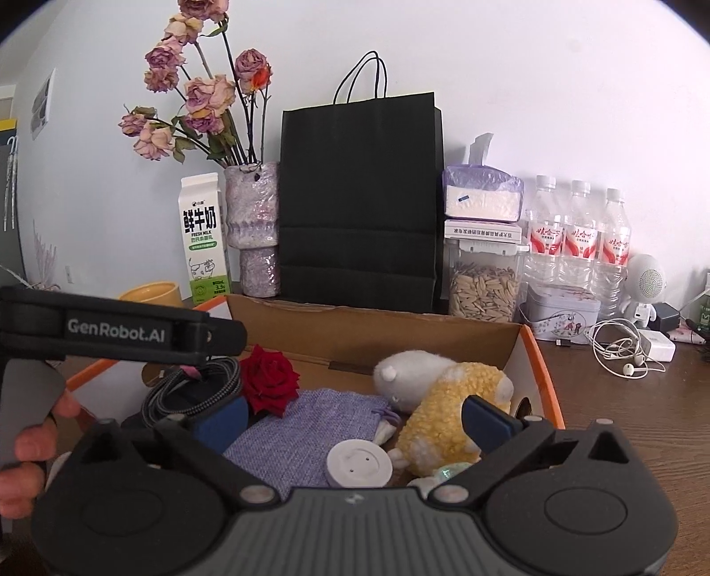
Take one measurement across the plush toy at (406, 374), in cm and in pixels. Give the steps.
True size ≈ 5.0 cm
Endpoints: (386, 398), (427, 352)
Apparent size = √((427 − 386)² + (398 − 352)²) = 62 px
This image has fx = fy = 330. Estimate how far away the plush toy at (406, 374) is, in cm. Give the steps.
Depth = focal length × true size / apparent size = 330 × 5.0 / 62 = 26.6 cm
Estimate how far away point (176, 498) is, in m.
0.048
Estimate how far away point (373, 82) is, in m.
0.461
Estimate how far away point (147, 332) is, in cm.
9.4
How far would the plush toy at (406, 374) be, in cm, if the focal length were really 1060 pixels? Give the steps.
Depth = focal length × true size / apparent size = 1060 × 5.0 / 62 = 85.5 cm
